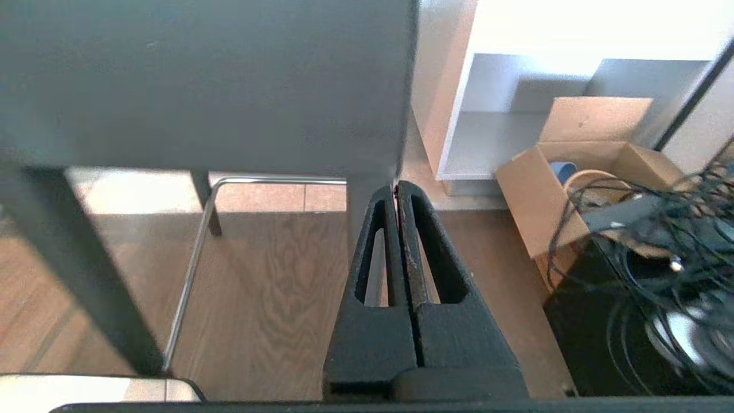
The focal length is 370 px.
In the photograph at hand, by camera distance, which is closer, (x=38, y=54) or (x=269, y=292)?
(x=38, y=54)

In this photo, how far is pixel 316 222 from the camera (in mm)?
1008

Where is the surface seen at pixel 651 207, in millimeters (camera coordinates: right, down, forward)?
(579, -2, 757)

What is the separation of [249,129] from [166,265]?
754 millimetres

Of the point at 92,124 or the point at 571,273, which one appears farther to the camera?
the point at 571,273

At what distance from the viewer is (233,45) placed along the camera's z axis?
236 mm

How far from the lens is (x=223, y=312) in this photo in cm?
80.9

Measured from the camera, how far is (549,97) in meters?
1.230

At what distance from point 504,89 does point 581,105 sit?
347 mm

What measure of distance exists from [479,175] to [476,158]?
0.070m

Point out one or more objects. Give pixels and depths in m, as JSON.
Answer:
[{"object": "cardboard box", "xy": [581, 163], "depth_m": 1.000}]

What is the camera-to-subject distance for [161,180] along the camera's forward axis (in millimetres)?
1100

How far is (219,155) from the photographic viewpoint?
297 mm

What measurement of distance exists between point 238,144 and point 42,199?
21.7cm

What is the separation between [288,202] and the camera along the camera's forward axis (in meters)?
1.060

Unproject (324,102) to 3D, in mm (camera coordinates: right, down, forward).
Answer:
(-34, -78, 269)

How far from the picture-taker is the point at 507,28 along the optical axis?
0.764 m

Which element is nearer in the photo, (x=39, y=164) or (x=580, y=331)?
(x=39, y=164)
